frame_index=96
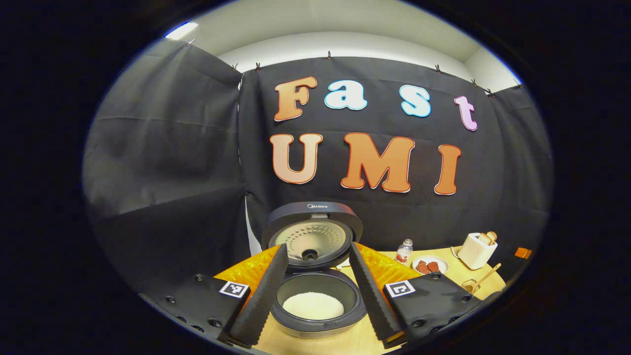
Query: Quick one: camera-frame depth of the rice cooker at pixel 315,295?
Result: 35.9 cm
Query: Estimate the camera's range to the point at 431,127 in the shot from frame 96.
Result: 62.6 cm
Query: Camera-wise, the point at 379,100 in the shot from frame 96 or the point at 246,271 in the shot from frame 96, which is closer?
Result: the point at 246,271 in the shot from frame 96
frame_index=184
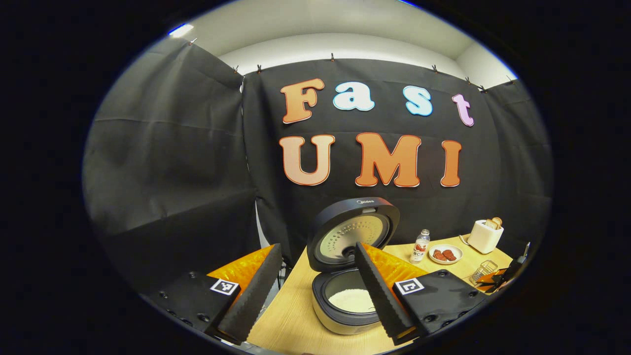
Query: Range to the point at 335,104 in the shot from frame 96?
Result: 76.8 cm
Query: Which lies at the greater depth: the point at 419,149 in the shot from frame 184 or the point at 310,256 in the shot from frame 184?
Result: the point at 419,149 in the shot from frame 184
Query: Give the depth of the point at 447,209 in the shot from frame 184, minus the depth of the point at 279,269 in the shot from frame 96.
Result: 58.2 cm
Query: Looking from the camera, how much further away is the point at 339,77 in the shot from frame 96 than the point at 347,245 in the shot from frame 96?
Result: 36.5 cm
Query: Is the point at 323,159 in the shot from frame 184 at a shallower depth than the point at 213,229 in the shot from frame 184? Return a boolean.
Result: false
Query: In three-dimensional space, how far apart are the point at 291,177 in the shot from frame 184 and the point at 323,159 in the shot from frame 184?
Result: 22.8 cm
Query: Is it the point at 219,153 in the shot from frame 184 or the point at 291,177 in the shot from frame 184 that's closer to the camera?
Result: the point at 219,153 in the shot from frame 184
